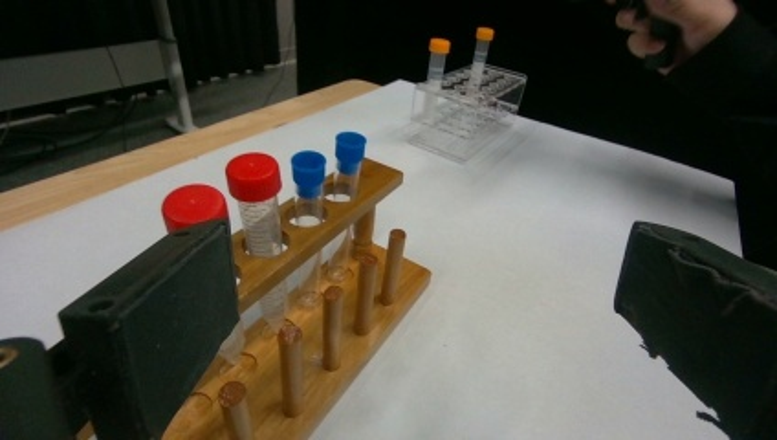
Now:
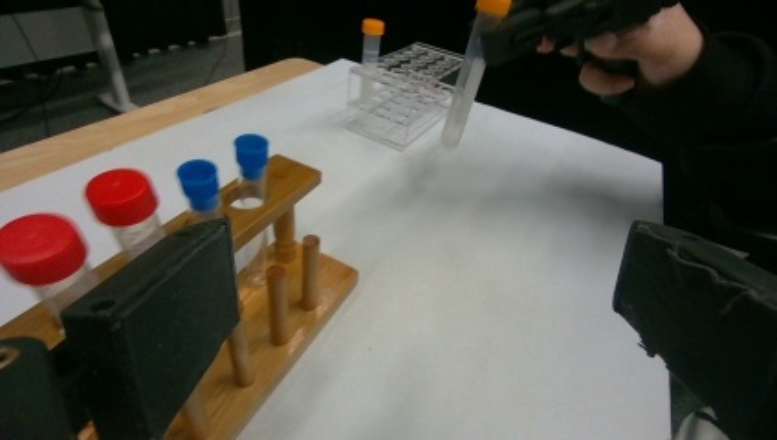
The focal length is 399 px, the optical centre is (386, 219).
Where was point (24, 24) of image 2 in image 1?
[115, 54]
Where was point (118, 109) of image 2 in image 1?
[182, 130]
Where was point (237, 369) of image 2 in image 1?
[327, 352]
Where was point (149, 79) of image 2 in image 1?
[210, 104]
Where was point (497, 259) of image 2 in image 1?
[566, 268]
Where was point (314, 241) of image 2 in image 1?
[400, 235]
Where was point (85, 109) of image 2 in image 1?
[153, 130]
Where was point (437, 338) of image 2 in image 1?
[510, 339]
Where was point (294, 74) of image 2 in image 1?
[355, 93]
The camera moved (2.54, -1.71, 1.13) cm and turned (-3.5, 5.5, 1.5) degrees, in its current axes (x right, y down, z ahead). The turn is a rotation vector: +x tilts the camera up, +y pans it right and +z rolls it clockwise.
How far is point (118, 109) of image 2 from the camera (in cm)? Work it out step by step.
In image 1: (182, 130)
Lens distortion: small
Without the rotation = (182, 130) rotated by (3.5, -5.5, -1.5) degrees = (124, 104)
Shift in x = 124 - 118 = 6 px, too small to triangulate
Estimated depth ≈ 162.1 cm
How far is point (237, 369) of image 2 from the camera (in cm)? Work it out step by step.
In image 1: (327, 352)
Lens distortion: small
Without the rotation = (327, 352) rotated by (3.5, -5.5, -1.5) degrees = (292, 330)
Shift in x = 292 - 237 = 55 px
Pixels from centre = 292 - 386 = -94 px
Depth = (focal length · move right - pixels from centre · move ahead) / shift = (399 · 2.54 - (-94) · 1.13) / 55 = (1013.46 - (-106.22)) / 55 = 1119.68 / 55 = 20.4 cm
